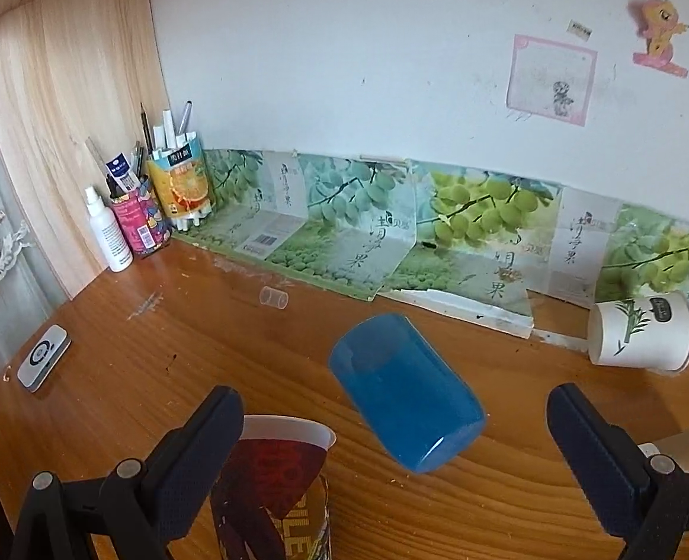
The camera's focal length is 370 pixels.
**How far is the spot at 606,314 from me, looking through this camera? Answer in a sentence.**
Measured from the camera, the spot at 606,314 is 22.9 cm away.

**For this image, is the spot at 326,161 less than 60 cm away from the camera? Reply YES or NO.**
YES

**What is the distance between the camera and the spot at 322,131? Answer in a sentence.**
The camera is separated from the spot at 322,131 by 39.5 cm.

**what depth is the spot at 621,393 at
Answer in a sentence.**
The spot at 621,393 appears at a camera distance of 22.4 cm.

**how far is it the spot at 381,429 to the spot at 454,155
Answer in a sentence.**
Measured point to point, the spot at 381,429 and the spot at 454,155 are 25.8 cm apart.

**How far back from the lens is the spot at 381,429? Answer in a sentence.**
The spot at 381,429 has a depth from the camera of 21.6 cm.

